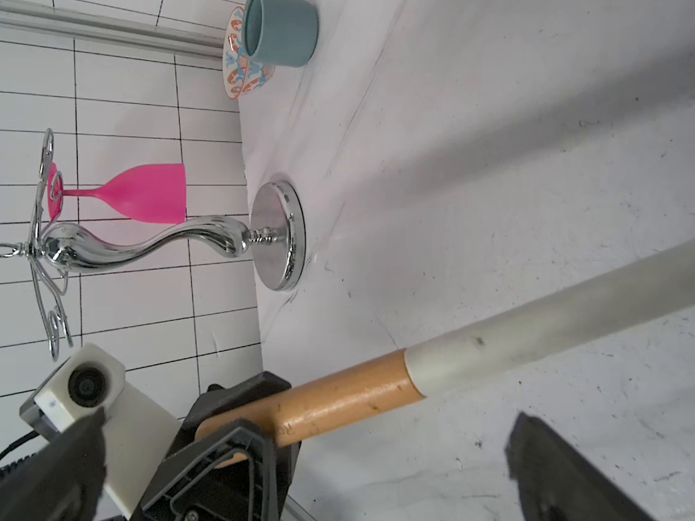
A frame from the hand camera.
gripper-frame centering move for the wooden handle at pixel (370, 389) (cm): 2.2 right, then 4.2 down
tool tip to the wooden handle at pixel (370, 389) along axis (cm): 4.9
